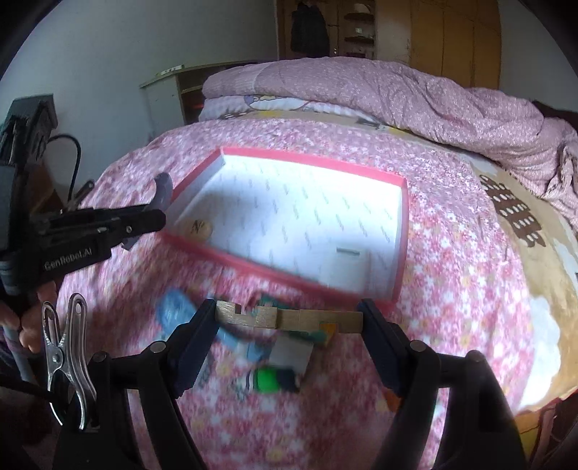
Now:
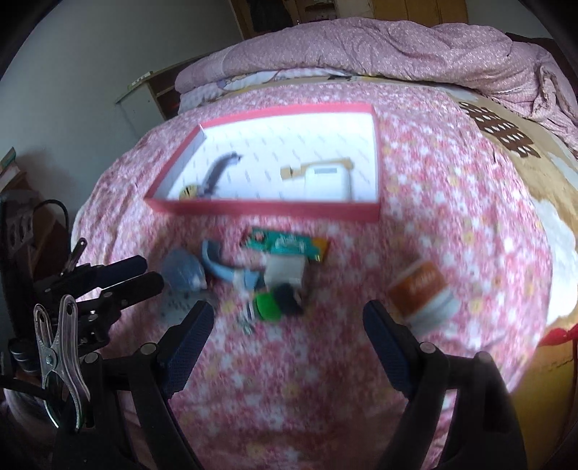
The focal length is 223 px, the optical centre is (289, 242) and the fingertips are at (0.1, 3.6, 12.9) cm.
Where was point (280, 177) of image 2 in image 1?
[297, 240]
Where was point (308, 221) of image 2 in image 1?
[319, 299]
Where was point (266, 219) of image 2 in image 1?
[276, 287]
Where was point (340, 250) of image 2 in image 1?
[345, 337]
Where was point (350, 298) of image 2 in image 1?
[346, 384]
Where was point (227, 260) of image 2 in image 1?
[231, 326]
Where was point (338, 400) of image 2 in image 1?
[318, 468]
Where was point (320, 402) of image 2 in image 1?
[301, 467]
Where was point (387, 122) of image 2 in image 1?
[414, 199]
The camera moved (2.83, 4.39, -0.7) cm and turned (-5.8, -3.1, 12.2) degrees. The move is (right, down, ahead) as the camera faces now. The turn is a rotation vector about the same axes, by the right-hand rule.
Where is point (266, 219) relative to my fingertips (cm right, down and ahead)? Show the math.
Same point in image 1: (276, 287)
Lens distortion: small
Corrected for the turn = (276, 287) rotated by (5.8, 3.1, -12.2) degrees = (295, 264)
Shift in y = 264 - 219 = 45 px
Pixels from centre = 264 - 242 = 22 px
Depth = (focal length · move down - pixels from centre · move ahead) / shift = (223 · 4.39 - 22 · (-0.7)) / 45 = (978.97 - (-15.4)) / 45 = 994.37 / 45 = 22.1 cm
Right of the camera = (x - centre x) · depth / focal length = (266 - 289) · 22.1 / 223 = -2.3 cm
Down from the camera = (y - centre y) · depth / focal length = (219 - 242) · 22.1 / 223 = -2.3 cm
Offset = (right, down, depth) - fingertips = (-2.3, -2.3, 22.1) - (0.1, 3.6, 12.9) = (-2.4, -5.9, 9.2) cm
Would the fingertips close on that exact spot? no
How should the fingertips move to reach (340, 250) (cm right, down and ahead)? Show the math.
Same point in image 1: (345, 337)
Lens distortion: too large to triangulate
Depth by eye ≈ 18.4 cm
Right of the camera = (x - centre x) · depth / focal length = (340 - 289) · 18.4 / 223 = 4.2 cm
Down from the camera = (y - centre y) · depth / focal length = (250 - 242) · 18.4 / 223 = 0.7 cm
Offset = (right, down, depth) - fingertips = (4.2, 0.7, 18.4) - (0.1, 3.6, 12.9) = (4.1, -2.9, 5.5) cm
Would the fingertips close on that exact spot? no
